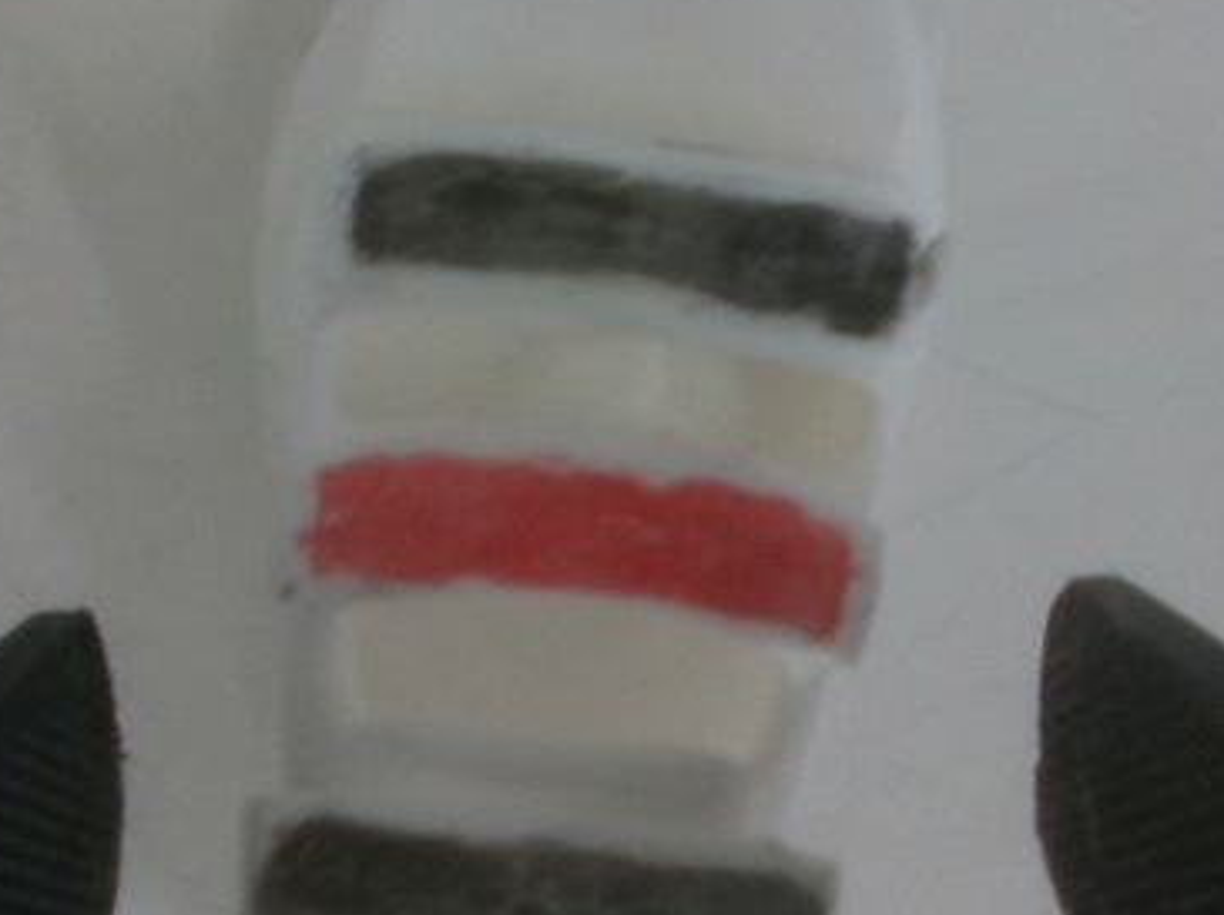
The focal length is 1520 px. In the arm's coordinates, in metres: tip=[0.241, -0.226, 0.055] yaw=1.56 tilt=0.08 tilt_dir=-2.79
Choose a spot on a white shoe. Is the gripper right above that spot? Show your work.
White shoe: at (591, 340)
Spot straight below the gripper: (589, 734)
Gap right in the picture ≈ 0.001 m
Gap up in the picture ≈ 0.034 m
Picture right, in the arm's axes = (cos(yaw), sin(yaw)) = (cos(1.56), sin(1.56)) = (0.011, 1.000)
Picture up, in the arm's axes = (-sin(yaw), cos(yaw)) = (-1.000, 0.011)
Move = gap right × picture right + gap up × picture up = 0.001 × (0.011, 1.000) + 0.034 × (-1.000, 0.011) = (-0.034, 0.001) m
Goal = tip + move = (0.241, -0.226) + (-0.034, 0.001) = (0.207, -0.225) m
Distance to move = √((-0.034)² + 0.001²) = 0.034 m
Lined up (within 0.02 m)? 0.034 ≥ 0.02, so no
